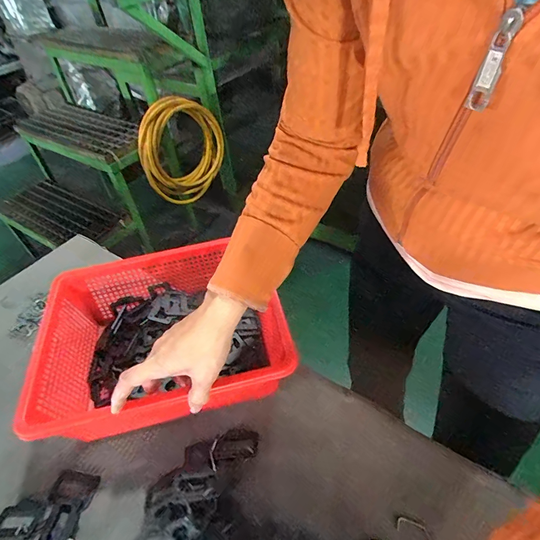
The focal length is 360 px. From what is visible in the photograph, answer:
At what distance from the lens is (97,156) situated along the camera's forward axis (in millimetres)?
1252

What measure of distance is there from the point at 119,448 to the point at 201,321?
0.741 feet

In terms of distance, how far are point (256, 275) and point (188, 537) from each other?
264 mm

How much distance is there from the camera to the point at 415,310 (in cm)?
60.7

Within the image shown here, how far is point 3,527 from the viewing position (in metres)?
0.383

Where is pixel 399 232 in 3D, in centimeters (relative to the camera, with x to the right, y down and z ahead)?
(15.0, -4.3, 41.4)

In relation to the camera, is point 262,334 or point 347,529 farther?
point 262,334

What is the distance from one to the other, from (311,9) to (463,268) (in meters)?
0.272

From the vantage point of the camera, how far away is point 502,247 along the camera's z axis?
326 mm

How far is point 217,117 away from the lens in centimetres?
149.3

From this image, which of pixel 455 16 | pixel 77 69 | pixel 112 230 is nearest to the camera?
pixel 455 16

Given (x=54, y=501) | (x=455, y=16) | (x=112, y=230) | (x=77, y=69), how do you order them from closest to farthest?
(x=455, y=16) < (x=54, y=501) < (x=112, y=230) < (x=77, y=69)

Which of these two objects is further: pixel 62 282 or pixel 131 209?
pixel 131 209

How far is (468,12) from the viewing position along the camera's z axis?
0.550ft

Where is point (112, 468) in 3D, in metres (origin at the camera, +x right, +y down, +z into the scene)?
(-0.186, 0.235, 0.423)

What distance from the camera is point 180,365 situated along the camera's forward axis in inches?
13.21

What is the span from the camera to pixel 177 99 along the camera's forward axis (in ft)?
4.451

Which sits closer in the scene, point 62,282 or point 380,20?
point 380,20

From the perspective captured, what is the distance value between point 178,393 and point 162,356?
6.1 cm

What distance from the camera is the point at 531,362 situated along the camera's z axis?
1.492 feet

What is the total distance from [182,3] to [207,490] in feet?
5.170

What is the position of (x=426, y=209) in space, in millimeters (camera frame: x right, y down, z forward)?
(157, -61, 359)

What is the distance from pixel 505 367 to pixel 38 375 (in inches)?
23.15
